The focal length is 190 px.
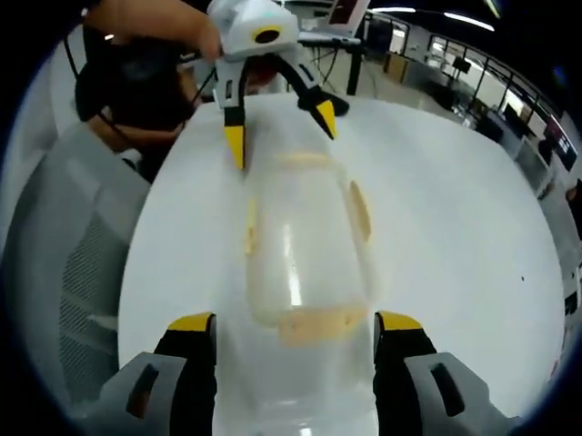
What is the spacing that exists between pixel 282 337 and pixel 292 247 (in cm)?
8.1

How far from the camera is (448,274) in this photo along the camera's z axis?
0.156 meters

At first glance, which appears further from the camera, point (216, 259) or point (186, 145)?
point (186, 145)

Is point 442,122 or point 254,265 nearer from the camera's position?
point 254,265

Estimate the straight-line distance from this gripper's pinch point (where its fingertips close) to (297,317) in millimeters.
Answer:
26

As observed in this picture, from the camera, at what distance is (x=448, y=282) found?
15.1cm

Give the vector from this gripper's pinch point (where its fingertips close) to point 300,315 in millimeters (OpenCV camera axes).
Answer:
(-6, 19, 15)

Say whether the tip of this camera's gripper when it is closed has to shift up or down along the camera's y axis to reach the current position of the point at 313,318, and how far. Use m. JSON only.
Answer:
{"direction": "down", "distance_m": 0.022}

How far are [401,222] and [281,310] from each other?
0.155 meters

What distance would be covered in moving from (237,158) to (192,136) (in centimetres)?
16.8

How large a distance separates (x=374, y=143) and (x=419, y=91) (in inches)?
190.06

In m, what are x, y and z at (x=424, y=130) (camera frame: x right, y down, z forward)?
(0.296, -0.210, 0.325)

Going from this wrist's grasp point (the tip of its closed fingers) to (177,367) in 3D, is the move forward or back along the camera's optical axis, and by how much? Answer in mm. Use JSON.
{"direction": "back", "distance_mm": 78}

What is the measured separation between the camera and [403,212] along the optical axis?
19.9 centimetres

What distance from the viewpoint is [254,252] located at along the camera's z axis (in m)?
0.172

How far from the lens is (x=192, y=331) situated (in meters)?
0.077

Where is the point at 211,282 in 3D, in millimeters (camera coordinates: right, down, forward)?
(-73, 54, 155)

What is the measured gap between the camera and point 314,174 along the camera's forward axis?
0.740 ft

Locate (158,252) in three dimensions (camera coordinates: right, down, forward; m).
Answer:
(-0.145, 0.031, 0.169)

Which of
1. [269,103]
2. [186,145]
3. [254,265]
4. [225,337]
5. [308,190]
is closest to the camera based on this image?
[225,337]

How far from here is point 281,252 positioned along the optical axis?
17.3 cm

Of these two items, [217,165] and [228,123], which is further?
[217,165]

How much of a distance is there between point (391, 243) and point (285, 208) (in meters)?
0.116

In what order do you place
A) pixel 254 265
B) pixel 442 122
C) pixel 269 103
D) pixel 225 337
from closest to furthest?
pixel 225 337 < pixel 254 265 < pixel 269 103 < pixel 442 122

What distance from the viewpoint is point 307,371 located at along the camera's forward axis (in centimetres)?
11.8

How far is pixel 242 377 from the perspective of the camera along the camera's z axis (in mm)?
113

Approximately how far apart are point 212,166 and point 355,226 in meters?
0.195
